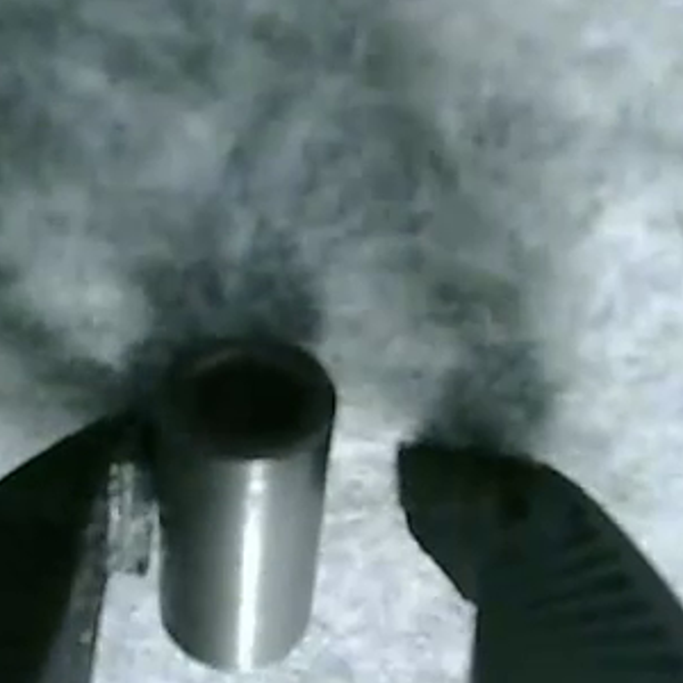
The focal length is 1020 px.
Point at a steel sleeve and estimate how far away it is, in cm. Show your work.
Pixel: (240, 531)
Endpoints: (155, 495), (322, 515)
Span in pixels = √((322 − 155)² + (515 − 495)²) = 168 px
Physical span ≈ 1.7 cm
Distance = focal length × physical span / span in pixels = 1020 × 1.7 / 168 = 10.3 cm
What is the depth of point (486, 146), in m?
0.081
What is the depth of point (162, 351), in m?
0.100
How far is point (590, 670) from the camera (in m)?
0.082
